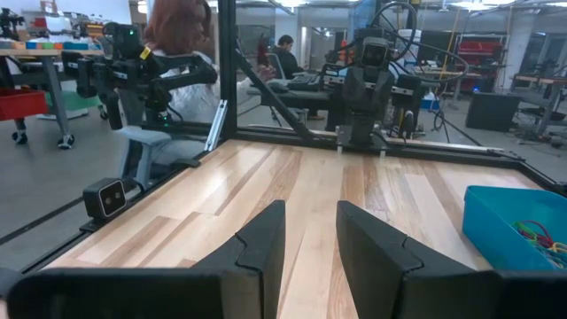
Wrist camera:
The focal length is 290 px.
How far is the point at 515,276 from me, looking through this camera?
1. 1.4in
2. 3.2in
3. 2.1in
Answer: 1. 1.4in
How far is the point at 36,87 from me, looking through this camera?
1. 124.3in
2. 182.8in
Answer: 1. 124.3in
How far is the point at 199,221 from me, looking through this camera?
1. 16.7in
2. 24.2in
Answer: 1. 16.7in
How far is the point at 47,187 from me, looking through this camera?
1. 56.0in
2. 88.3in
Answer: 2. 88.3in
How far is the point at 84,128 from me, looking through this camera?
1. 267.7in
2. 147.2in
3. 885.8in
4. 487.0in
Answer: 2. 147.2in
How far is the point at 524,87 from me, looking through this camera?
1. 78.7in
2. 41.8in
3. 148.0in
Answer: 3. 148.0in
